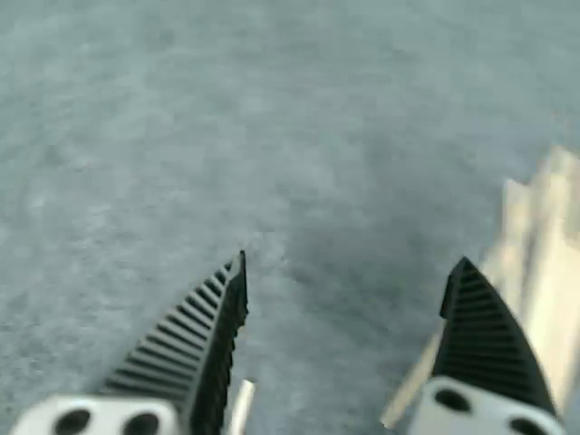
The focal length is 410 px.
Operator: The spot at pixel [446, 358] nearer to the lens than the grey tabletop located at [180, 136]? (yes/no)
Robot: yes
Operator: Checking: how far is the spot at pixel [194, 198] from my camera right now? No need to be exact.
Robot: 21cm
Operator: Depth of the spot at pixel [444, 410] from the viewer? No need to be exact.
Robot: 7cm
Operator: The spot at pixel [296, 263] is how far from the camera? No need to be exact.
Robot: 22cm
